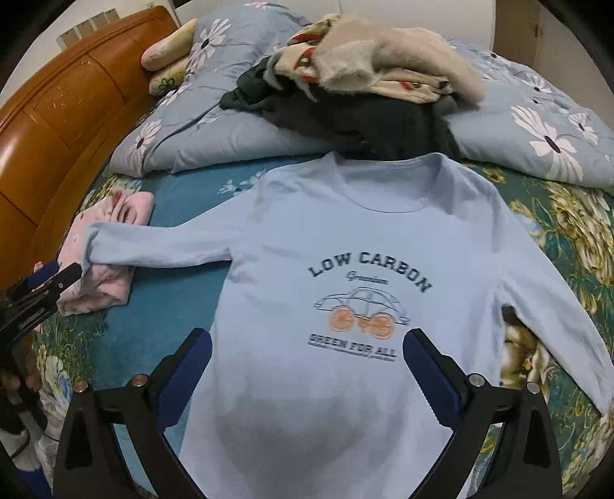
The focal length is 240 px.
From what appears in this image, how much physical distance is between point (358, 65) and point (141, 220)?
418 millimetres

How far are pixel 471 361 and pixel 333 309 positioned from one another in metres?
0.161

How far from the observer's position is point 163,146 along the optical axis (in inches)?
15.40

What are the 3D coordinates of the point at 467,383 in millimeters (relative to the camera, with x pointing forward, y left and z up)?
(61, -58, -44)

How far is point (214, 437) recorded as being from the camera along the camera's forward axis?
192 mm

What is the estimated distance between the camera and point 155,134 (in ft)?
1.348

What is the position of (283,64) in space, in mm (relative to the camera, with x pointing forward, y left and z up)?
(231, 29, 265)

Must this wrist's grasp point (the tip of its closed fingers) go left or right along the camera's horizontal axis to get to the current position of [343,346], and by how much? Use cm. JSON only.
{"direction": "right", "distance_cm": 3.7}

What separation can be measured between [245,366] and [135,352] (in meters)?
0.196

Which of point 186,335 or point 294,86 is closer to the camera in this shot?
point 186,335

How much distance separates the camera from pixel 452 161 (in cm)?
22.9

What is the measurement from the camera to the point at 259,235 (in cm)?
30.3

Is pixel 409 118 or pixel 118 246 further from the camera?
pixel 118 246

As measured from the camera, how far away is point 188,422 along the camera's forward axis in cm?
20.4

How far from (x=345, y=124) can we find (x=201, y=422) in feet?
1.304

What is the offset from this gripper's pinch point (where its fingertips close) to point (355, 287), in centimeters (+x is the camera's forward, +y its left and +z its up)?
(11.7, -5.2, 1.0)

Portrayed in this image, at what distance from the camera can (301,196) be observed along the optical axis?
0.320 meters

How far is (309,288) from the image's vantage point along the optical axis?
0.256 metres

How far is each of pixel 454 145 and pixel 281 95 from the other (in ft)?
0.986

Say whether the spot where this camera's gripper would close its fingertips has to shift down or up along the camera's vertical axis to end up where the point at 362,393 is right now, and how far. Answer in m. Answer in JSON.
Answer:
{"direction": "down", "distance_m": 0.089}

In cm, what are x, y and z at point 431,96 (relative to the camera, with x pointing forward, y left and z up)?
(22.7, -17.3, 22.7)

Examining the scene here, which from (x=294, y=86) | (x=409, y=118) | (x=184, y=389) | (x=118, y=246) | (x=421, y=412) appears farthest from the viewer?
(x=294, y=86)

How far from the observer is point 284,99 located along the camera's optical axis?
1.094 ft

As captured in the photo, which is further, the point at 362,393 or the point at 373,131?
the point at 373,131

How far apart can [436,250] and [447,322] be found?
3.33 inches

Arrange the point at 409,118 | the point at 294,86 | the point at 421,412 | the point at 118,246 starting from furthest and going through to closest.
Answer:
the point at 294,86 → the point at 118,246 → the point at 409,118 → the point at 421,412

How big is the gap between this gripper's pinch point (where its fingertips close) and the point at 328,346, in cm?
10.8
